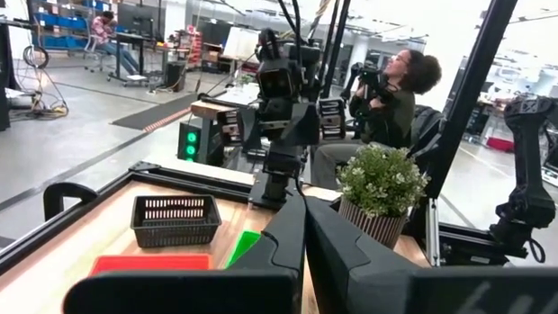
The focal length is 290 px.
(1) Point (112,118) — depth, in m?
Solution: Around 3.855m.
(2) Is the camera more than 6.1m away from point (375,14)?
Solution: No.
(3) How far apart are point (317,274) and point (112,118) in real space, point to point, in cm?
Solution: Around 440.6cm.
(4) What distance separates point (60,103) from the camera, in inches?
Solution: Around 150.0in.
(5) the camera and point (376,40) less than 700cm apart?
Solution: Yes.
